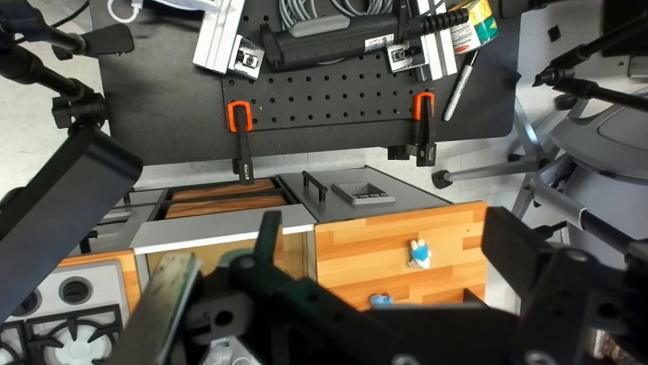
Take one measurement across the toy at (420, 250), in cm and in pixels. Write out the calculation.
Actual size ≈ 6.2 cm
Edges: (418, 267), (422, 239)
Size in the image = √((422 − 418)² + (267 − 239)²) = 28 px
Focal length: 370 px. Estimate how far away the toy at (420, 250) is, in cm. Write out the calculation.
Distance = focal length × actual size / size in the image = 370 × 6.2 / 28 = 81.9 cm
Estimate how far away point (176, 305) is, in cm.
9.3
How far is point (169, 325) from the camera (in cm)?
8.6
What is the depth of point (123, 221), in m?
0.89
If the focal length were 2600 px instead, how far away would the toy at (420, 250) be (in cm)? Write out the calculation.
Distance = focal length × actual size / size in the image = 2600 × 6.2 / 28 = 575.7 cm
